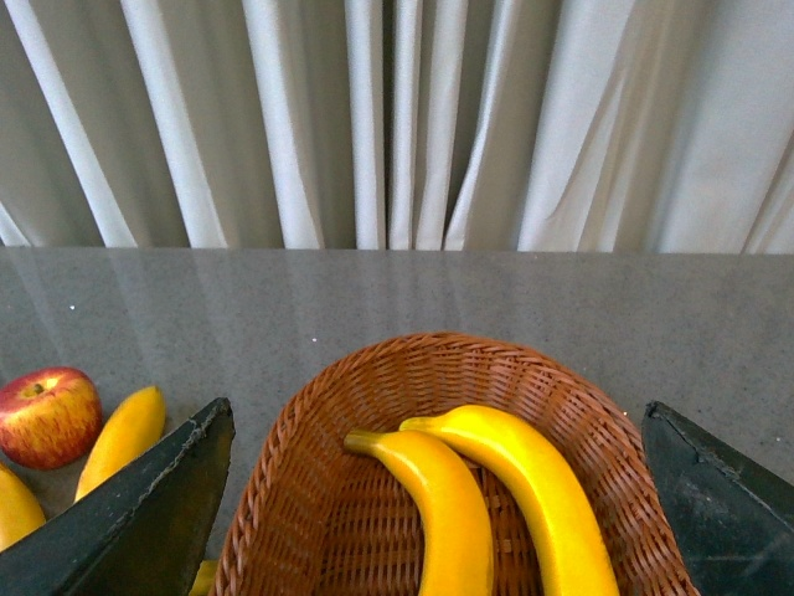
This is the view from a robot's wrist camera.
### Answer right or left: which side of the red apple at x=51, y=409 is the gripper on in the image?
right

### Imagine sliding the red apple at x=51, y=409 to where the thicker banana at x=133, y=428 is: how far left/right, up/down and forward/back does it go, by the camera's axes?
right by 5.8 centimeters, down by 1.6 centimeters, forward by 0.5 centimeters

